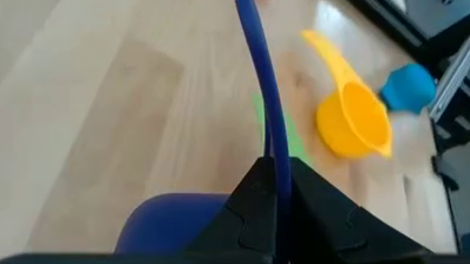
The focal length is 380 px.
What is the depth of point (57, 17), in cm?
24.1
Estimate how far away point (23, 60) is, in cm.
21.5
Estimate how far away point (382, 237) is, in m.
0.062
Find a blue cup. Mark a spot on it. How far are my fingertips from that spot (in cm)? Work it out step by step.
Where the fingertips would meet: at (278, 179), depth ≈ 11.0 cm
Blue cup: at (409, 90), depth ≈ 50.0 cm
Ahead = object depth − fingertip depth = 50.0 − 11.0 = 39.0 cm
Right of the fingertips ≈ 20.8 cm
Down from the fingertips ≈ -4.8 cm
Total distance = √(ahead² + right² + down²) = √(39.0² + 20.8² + (-4.8)²) = 44.5 cm
